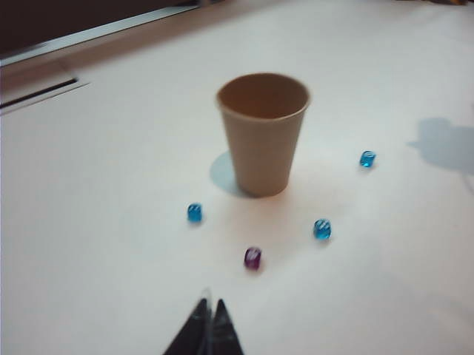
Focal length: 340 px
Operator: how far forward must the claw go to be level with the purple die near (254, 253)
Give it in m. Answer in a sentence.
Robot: The forward offset of the purple die near (254, 253) from the gripper's fingertips along the gripper's axis is 0.135 m.
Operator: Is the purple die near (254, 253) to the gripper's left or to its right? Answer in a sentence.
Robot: Relative to my fingers, the purple die near (254, 253) is on my right.
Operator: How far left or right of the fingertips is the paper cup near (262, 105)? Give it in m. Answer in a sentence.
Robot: Measured left/right from the fingertips, the paper cup near (262, 105) sits 0.025 m right.
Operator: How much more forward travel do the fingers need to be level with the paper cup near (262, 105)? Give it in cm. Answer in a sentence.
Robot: The approach-axis offset between the TCP and the paper cup near (262, 105) is 24.2 cm.
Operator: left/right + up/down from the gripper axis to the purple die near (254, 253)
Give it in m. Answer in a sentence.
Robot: It's 0.016 m right and 0.098 m down in the gripper's frame.
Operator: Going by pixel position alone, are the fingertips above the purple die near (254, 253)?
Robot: No.
